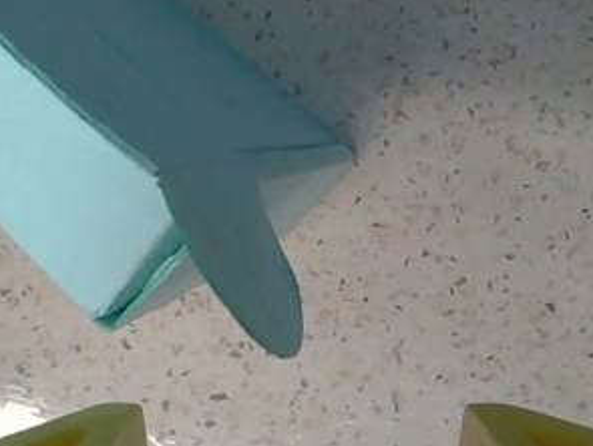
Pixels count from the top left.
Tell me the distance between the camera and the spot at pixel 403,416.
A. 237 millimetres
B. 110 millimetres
A

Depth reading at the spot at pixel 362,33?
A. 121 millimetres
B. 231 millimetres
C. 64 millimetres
B

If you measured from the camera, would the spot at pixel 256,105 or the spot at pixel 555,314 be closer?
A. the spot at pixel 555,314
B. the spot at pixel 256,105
B

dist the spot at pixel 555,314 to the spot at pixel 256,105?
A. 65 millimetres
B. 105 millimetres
B

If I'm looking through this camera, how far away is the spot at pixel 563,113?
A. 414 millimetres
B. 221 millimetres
B

